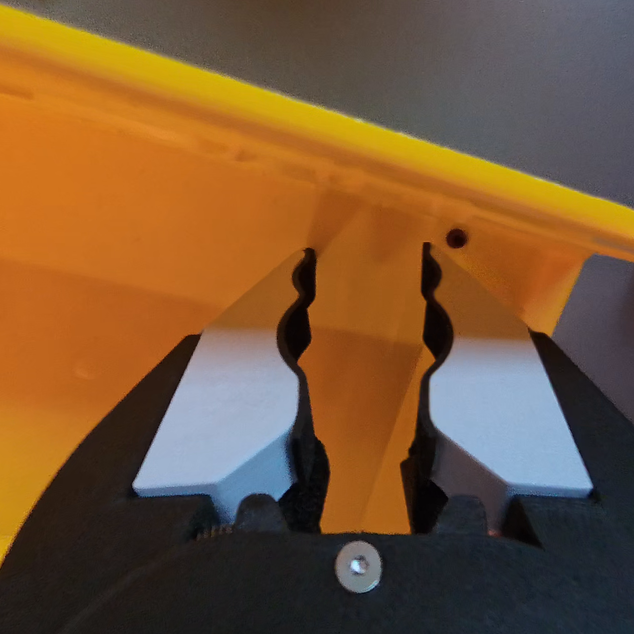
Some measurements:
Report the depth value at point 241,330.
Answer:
about 9.9 cm
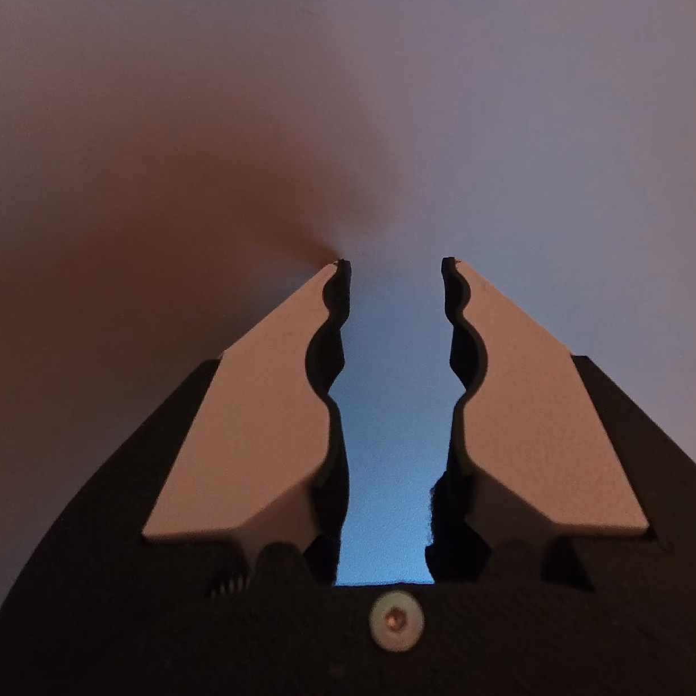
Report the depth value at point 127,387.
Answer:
about 13.6 cm
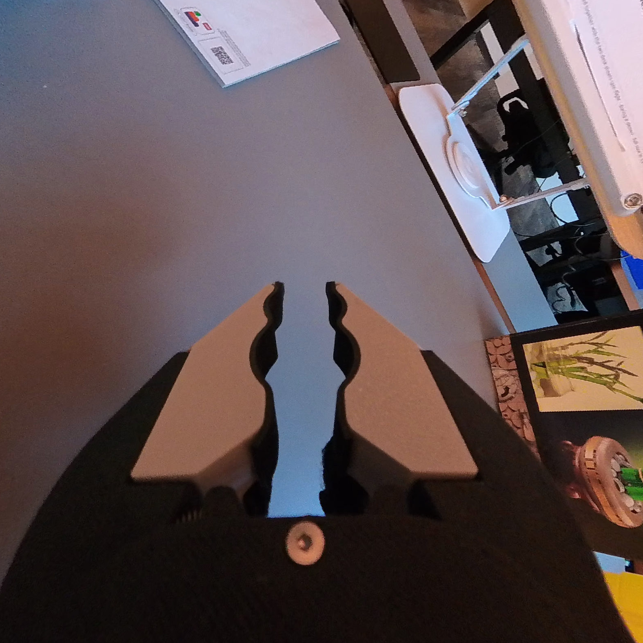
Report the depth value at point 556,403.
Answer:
about 30.9 cm
